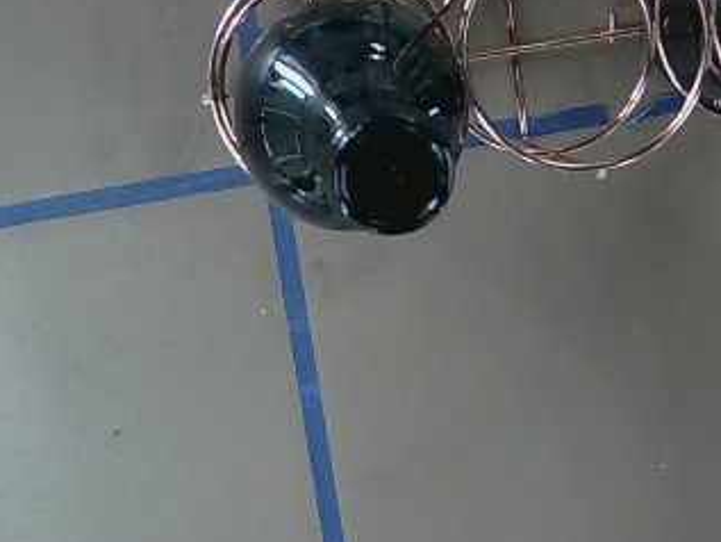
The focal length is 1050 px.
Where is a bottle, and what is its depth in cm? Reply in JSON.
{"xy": [349, 115], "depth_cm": 24.2}
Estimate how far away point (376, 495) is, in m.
0.496
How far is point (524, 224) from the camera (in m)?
0.479
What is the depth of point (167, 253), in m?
0.480
